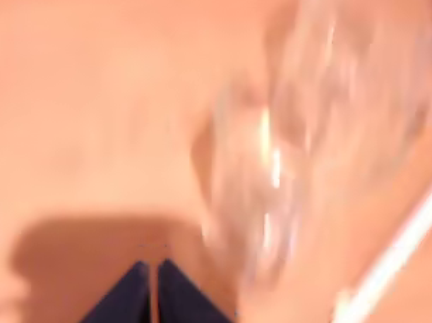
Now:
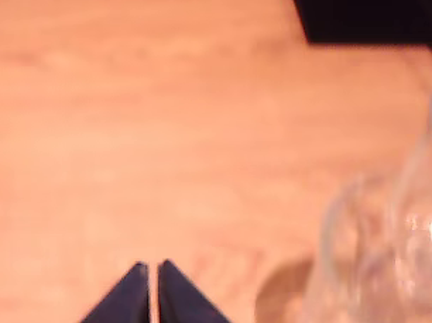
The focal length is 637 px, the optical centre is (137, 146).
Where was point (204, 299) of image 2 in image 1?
on the gripper
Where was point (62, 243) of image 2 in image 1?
[14, 132]
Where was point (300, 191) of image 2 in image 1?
[222, 44]
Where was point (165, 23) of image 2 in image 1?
out of view
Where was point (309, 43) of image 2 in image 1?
out of view
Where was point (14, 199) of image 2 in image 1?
out of view
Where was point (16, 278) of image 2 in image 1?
out of view
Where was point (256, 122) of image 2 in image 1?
out of view
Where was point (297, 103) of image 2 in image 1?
out of view
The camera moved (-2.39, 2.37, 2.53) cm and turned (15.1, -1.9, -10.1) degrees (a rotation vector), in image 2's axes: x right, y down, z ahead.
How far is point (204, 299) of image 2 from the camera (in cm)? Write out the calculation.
Match in image 1: it moves with the camera, so can't triangulate
Depth by eye: about 11.1 cm
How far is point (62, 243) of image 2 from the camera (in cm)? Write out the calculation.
Match in image 1: (14, 132)
Lens distortion: small
Corrected for the turn = (14, 132) rotated by (-15.1, 1.9, 10.1) degrees = (22, 281)
Parallax in x = 22 - 62 = -40 px
Pixels from centre = 22 - 137 = -115 px
Depth = (focal length * move right - pixels from centre * move ahead) / parallax = (637 * (-2.39) - (-115) * 2.53) / (-40) = (-1522.43 - (-290.95)) / (-40) = -1231.48 / (-40) = 30.8 cm
